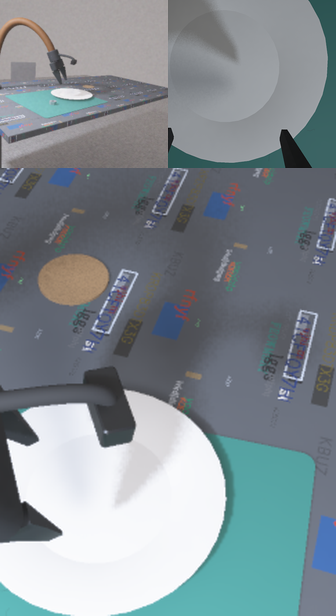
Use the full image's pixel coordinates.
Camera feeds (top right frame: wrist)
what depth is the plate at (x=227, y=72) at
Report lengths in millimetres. About 196 millimetres.
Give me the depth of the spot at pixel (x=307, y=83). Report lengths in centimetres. About 18.7 centimetres.
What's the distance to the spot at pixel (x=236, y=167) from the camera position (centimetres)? About 21.8 centimetres.
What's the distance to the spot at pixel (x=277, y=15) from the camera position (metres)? About 0.179 metres.
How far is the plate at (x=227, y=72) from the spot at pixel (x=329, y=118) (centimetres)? About 14.9 centimetres.
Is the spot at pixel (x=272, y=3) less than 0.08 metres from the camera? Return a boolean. False
